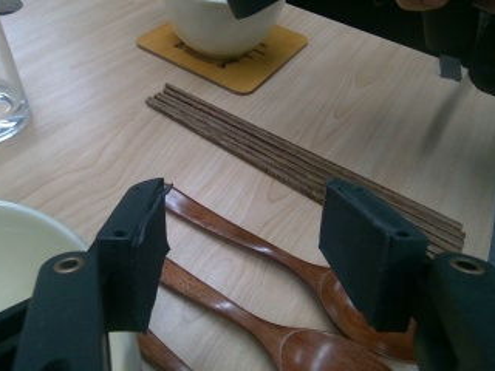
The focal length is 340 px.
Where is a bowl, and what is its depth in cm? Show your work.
Location: (221, 36)
Endpoints: (175, 30), (269, 30)
Size in pixels = 269 − 175 = 94 px
True size ≈ 8.7 cm
Distance from the camera = focal length × true size ÷ size in pixels = 340 × 8.7 ÷ 94 = 31.5 cm
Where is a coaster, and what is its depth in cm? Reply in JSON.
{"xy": [238, 73], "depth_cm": 31.9}
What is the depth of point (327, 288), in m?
0.186
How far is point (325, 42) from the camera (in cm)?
37.8
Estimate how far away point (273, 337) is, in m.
0.164
